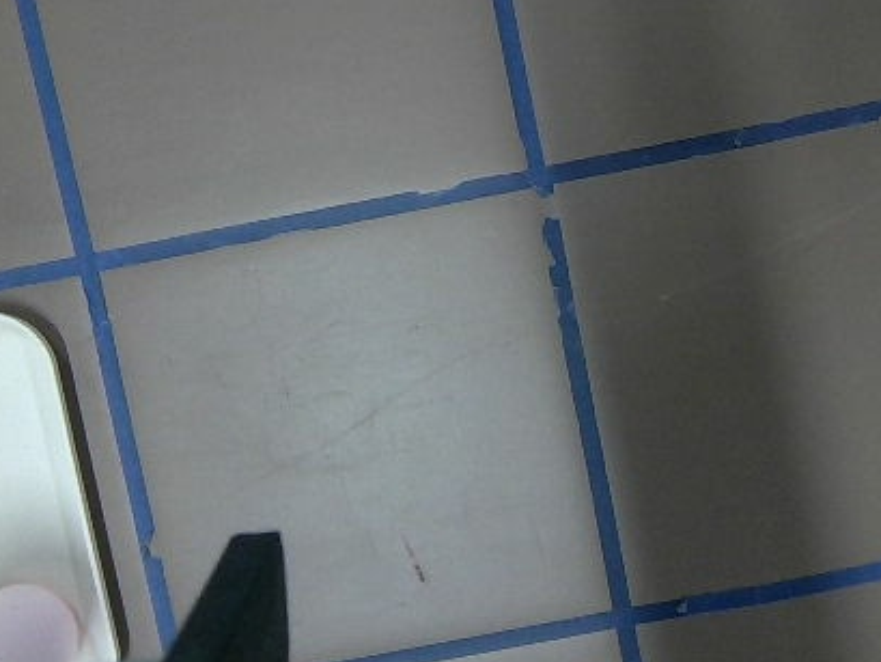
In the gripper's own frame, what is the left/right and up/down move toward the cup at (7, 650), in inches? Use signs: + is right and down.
[-9.8, 7.5]
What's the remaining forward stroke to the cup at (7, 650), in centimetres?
28.2
